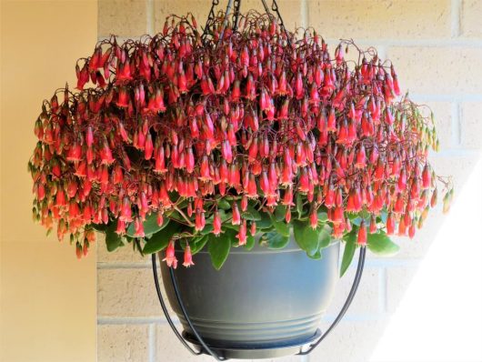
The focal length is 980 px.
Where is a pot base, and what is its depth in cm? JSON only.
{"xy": [254, 351], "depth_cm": 138.3}
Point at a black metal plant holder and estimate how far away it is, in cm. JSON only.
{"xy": [210, 348], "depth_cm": 139.7}
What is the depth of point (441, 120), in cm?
181.2
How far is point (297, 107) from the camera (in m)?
1.300
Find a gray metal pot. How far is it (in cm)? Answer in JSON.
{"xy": [256, 297], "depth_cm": 137.3}
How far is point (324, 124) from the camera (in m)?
1.276
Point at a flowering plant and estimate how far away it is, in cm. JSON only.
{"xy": [233, 145], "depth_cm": 125.2}
